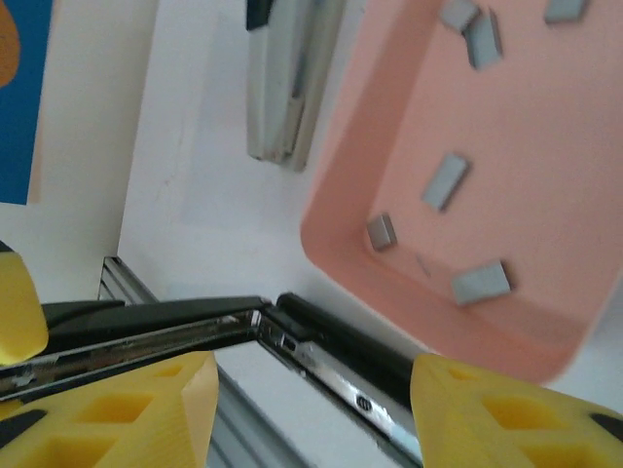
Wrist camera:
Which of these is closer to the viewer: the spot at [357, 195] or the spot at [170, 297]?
The spot at [357, 195]
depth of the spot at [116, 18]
62.4cm
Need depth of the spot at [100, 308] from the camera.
16.8cm
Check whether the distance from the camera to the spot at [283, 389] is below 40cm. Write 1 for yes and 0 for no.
1
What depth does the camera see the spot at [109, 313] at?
16.7cm
